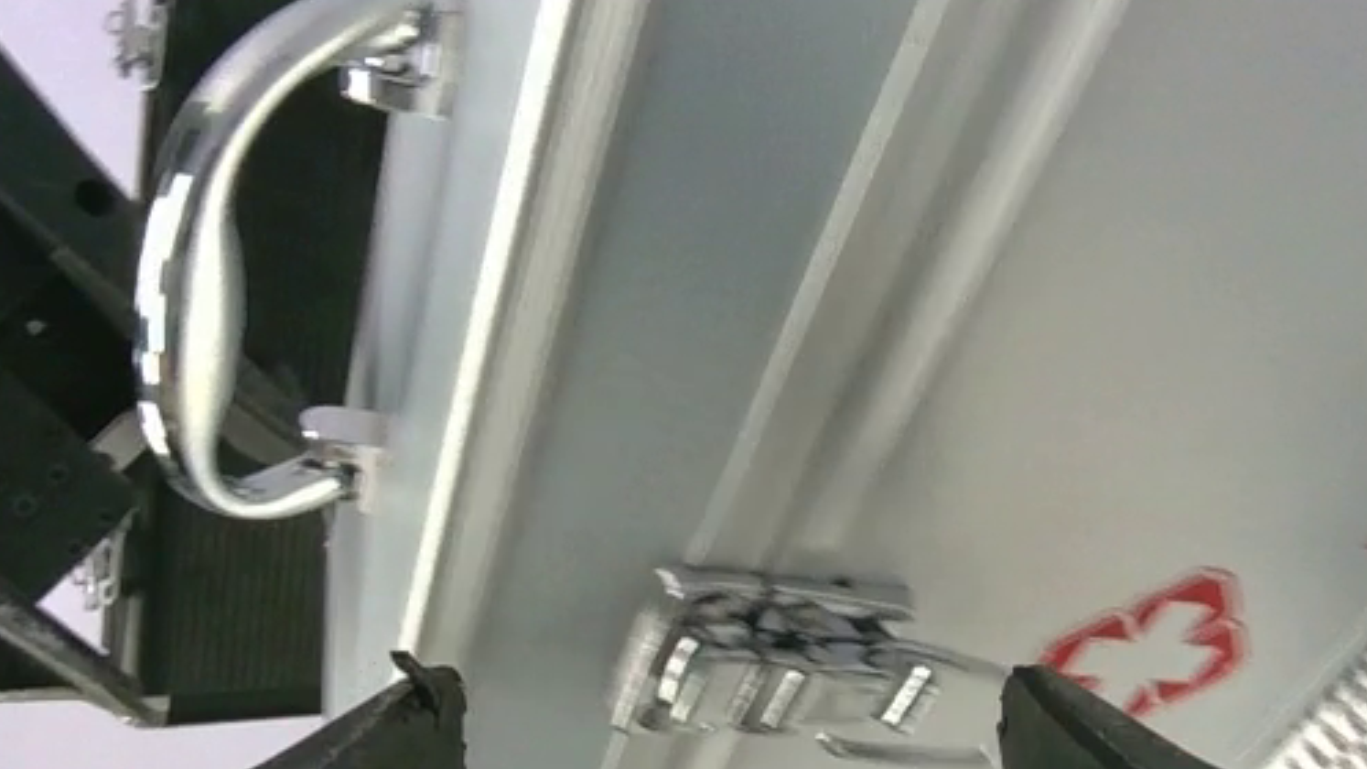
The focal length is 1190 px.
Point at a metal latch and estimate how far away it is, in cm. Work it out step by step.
Position in the image: (772, 655)
Endpoints: (632, 642), (946, 681)
Size in the image = sqrt((946 - 632)^2 + (681 - 642)^2) = 316 px
Actual size ≈ 4.4 cm
Distance = focal length * actual size / size in the image = 1190 * 4.4 / 316 = 16.6 cm
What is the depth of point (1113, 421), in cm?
15.2
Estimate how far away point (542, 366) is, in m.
0.125
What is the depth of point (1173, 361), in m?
0.147
